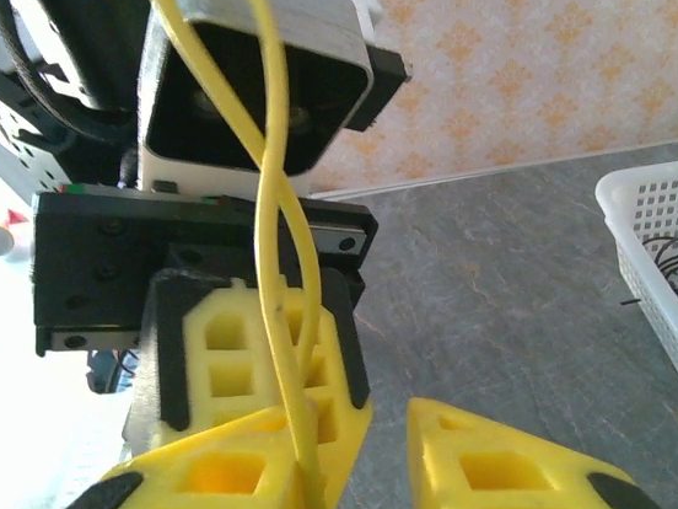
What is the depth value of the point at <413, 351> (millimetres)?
Approx. 475 millimetres.

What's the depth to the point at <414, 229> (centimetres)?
Approx. 60.0 centimetres.

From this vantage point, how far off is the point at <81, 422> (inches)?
Approx. 19.4 inches.

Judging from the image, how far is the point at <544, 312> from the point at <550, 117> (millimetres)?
Approx. 352 millimetres.

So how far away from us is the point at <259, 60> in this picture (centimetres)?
Approx. 9.4 centimetres.

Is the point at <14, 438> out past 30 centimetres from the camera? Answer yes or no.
Yes.

